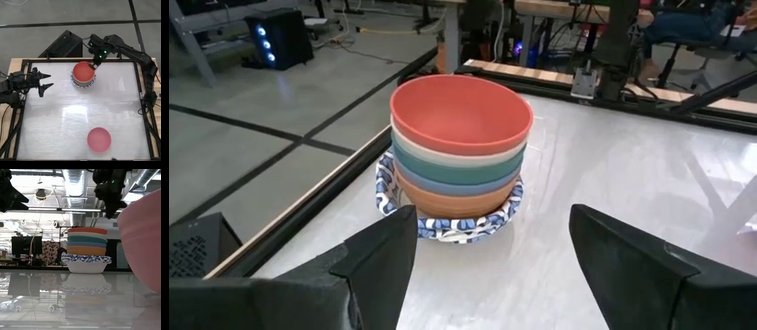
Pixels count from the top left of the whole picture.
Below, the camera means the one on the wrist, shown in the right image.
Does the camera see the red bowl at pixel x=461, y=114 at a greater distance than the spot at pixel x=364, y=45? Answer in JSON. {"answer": false}
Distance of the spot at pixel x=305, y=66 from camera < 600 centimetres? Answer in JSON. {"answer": true}
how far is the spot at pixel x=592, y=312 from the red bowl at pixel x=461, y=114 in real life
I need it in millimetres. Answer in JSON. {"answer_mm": 268}
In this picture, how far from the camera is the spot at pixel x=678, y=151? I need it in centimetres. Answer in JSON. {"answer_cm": 57.2}
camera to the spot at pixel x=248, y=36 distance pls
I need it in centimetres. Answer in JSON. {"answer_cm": 297.2}
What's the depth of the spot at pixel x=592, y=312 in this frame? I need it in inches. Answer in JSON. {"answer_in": 12.3}
